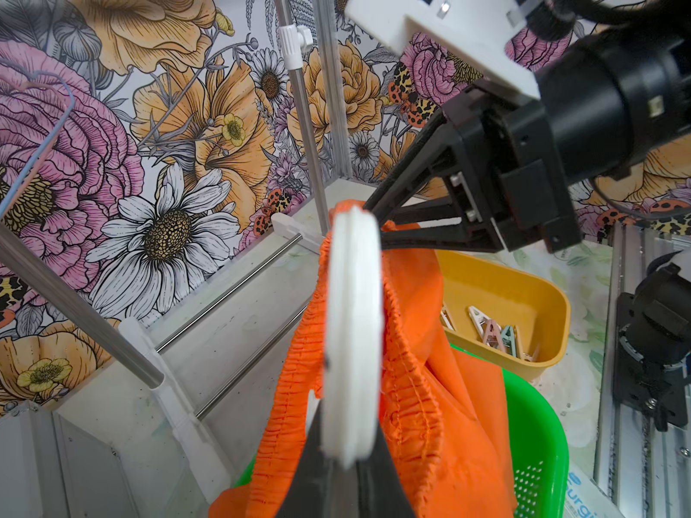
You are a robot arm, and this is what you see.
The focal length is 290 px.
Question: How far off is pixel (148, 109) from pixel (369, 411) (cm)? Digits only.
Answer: 62.6

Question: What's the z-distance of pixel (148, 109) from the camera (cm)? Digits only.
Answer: 50.5

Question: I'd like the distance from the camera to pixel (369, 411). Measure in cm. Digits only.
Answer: 7.0

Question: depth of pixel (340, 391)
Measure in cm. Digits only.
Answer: 6.7

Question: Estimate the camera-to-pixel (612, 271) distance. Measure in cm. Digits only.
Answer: 54.5

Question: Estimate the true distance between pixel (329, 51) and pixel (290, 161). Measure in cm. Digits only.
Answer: 29.6

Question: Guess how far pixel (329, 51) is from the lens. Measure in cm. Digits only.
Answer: 77.2

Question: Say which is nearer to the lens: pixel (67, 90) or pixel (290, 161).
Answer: pixel (67, 90)

